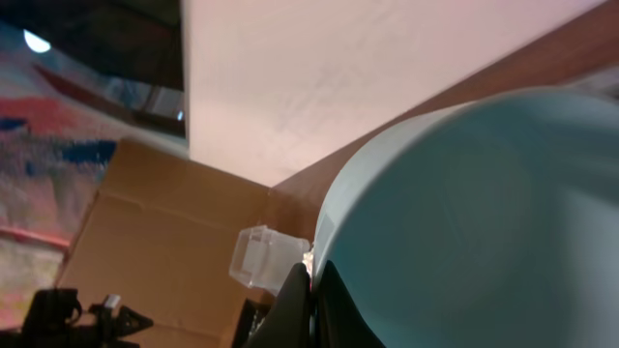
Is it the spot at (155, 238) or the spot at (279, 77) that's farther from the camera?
spot at (155, 238)
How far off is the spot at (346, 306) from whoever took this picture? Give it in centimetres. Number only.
6.5
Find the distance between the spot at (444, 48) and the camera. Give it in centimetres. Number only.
35.6
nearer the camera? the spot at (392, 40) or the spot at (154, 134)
spot at (392, 40)
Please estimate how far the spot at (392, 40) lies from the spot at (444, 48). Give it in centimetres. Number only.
6.0
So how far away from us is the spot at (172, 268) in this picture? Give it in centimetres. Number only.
118.1
